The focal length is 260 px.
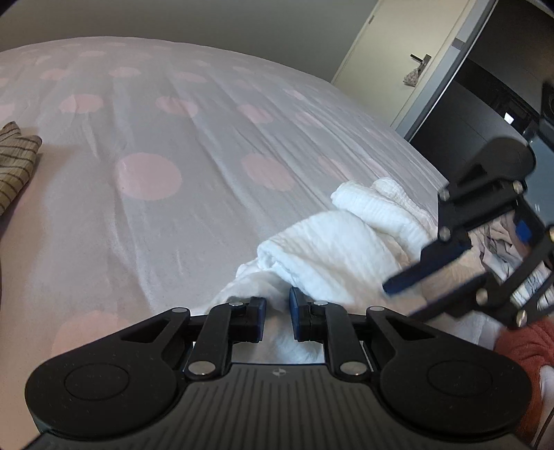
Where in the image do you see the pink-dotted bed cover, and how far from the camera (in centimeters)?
(149, 222), 19.7 centimeters

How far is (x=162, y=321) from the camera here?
85mm

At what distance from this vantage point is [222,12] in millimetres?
1263

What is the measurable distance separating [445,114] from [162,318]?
219.8cm

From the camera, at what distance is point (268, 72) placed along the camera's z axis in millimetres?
807

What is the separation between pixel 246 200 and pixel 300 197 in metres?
0.08

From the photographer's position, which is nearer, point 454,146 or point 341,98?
point 341,98

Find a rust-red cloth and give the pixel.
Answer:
(523,346)

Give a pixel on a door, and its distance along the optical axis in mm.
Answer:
(391,59), 1717 mm

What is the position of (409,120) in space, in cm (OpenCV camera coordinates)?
(104.6, -89.9, 176.3)

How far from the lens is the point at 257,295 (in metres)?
0.14

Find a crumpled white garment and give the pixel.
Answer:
(332, 249)

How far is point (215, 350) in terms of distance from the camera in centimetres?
6.9

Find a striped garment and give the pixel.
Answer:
[14, 163]

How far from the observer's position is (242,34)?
1476 millimetres

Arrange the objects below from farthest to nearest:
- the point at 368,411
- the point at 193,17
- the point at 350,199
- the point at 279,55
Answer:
the point at 279,55
the point at 193,17
the point at 350,199
the point at 368,411

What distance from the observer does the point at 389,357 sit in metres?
0.07

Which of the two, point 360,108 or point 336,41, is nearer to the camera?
point 360,108

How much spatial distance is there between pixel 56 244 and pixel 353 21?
264.4 cm

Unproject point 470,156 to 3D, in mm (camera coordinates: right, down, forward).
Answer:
(1412, -552, 1472)

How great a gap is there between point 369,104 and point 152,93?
2.15m

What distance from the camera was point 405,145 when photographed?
0.93 metres
